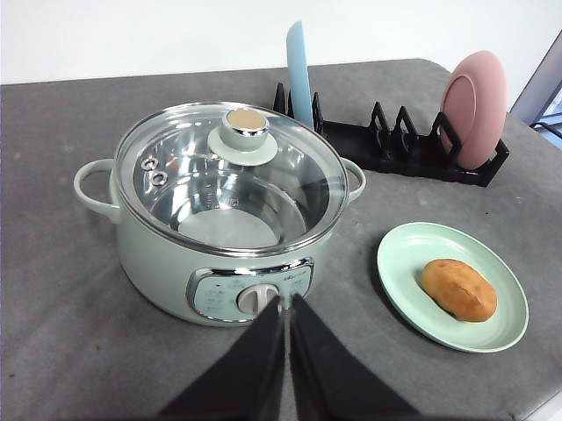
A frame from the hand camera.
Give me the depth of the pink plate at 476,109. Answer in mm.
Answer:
642
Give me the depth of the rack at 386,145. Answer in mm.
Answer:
689
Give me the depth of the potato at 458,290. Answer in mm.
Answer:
486
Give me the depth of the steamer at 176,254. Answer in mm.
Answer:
343
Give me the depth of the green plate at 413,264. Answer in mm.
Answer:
568
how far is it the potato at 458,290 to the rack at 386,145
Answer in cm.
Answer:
29.5
